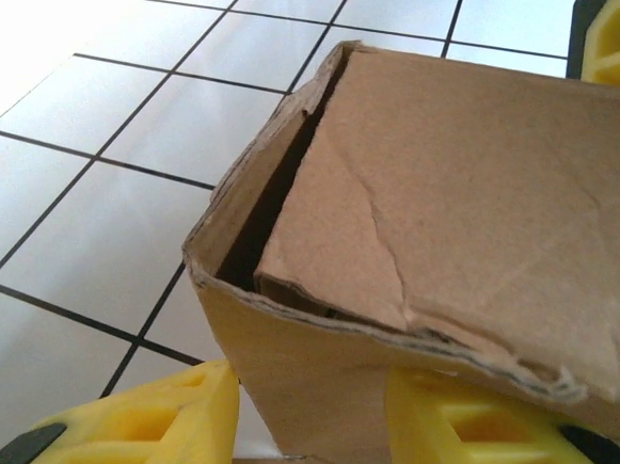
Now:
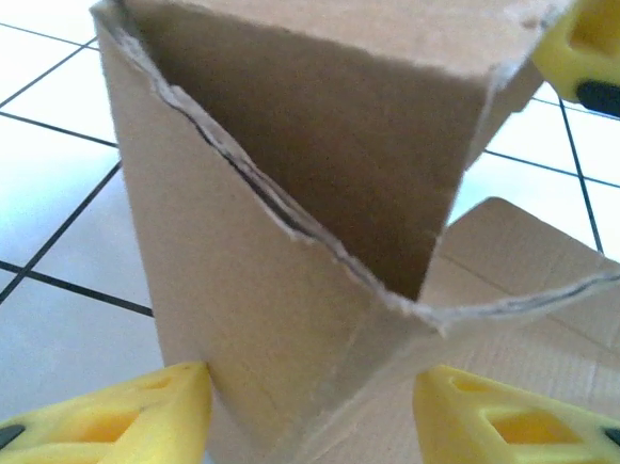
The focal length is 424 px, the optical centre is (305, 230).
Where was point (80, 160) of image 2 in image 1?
[248, 104]
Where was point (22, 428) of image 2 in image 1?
on the gripper
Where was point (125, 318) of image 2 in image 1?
hidden
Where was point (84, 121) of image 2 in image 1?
[243, 72]
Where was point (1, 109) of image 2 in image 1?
[177, 69]
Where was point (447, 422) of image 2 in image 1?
on the gripper
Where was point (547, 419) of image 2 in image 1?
on the gripper
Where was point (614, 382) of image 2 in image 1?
out of view
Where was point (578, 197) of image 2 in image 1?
out of view
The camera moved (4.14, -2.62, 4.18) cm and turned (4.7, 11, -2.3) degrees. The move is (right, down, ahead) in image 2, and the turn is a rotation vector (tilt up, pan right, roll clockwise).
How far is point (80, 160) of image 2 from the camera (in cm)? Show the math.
Same point in image 1: (248, 104)
Lens distortion: small
Without the rotation = (248, 104) rotated by (-4.7, -11, 2.3) degrees = (169, 133)
Shift in x = 169 − 80 = 89 px
Pixels from centre = 169 − 305 = -136 px
Depth = (focal length × move right − pixels from centre × move ahead) / shift = (424 × 4.14 − (-136) × 4.18) / 89 = (1755.36 − (-568.48)) / 89 = 2323.84 / 89 = 26.1 cm
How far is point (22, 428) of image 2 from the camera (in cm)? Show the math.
Same point in image 1: it moves with the camera, so can't triangulate
Estimated depth ≈ 6.5 cm
